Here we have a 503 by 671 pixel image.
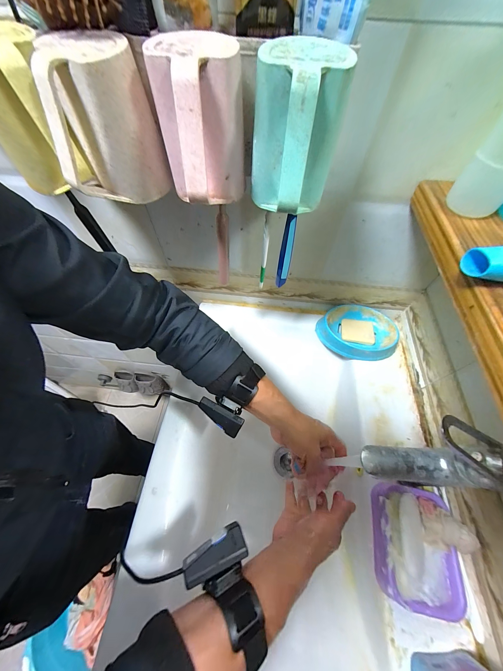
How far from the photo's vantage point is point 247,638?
21.2 cm

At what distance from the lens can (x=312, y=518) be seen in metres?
0.307

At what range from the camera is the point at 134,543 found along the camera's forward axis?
32.0cm

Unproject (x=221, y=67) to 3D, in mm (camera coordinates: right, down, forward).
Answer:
(-20, -181, 160)

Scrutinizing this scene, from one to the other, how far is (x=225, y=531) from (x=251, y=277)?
0.393m

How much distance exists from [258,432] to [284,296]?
1.005ft

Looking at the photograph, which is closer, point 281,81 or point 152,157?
point 281,81

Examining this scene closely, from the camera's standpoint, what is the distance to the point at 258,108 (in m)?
0.178

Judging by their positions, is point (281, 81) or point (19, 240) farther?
point (19, 240)

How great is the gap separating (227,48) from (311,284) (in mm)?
348

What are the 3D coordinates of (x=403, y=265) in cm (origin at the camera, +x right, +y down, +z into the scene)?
(26.3, -12.1, 40.8)

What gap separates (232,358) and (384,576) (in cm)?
32.7

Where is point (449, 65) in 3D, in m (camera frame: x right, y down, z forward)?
(0.178, -0.243, 0.212)

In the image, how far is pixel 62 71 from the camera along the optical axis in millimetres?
167

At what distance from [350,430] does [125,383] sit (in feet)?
3.069

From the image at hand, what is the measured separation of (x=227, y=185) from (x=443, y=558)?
50.6cm

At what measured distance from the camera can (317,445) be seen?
0.331 metres

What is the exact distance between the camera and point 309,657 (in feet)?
1.016

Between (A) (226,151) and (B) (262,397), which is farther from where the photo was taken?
(B) (262,397)

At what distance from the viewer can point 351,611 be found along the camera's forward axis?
0.344 metres

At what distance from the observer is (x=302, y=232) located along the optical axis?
0.379 meters

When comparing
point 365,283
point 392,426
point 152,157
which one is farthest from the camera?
point 365,283

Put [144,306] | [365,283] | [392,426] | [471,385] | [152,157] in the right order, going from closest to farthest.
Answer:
[152,157]
[144,306]
[471,385]
[392,426]
[365,283]
